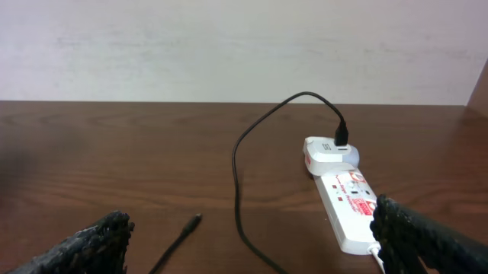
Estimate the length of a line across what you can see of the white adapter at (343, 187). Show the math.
Real size: about 15.3 cm
Opposite edges: (323, 137), (371, 253)
Size in the image = sqrt((371 - 323)^2 + (253 - 137)^2) = 126 px
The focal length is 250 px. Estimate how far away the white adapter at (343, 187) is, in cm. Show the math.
Depth = focal length * real size / size in the image = 250 * 15.3 / 126 = 30.4 cm
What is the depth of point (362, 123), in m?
0.518
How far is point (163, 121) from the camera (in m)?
0.520
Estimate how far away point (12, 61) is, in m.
0.586
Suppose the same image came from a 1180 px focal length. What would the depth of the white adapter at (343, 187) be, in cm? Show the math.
Depth = focal length * real size / size in the image = 1180 * 15.3 / 126 = 143.3 cm
